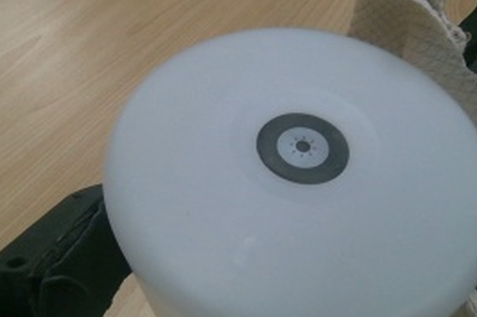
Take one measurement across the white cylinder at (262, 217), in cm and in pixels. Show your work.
Real size ≈ 7.0 cm
Edges: (138, 277), (467, 119)
Size in pixels = √((467 - 138)² + (277 - 119)²) = 365 px
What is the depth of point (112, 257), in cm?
8.2
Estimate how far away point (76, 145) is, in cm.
22.6
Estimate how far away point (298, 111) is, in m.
0.076
